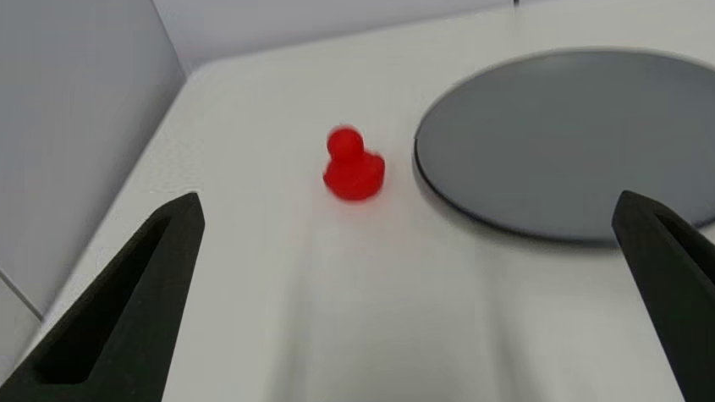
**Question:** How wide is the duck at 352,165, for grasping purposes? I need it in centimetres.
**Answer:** 4.0

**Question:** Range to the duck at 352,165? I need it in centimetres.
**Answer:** 37.9

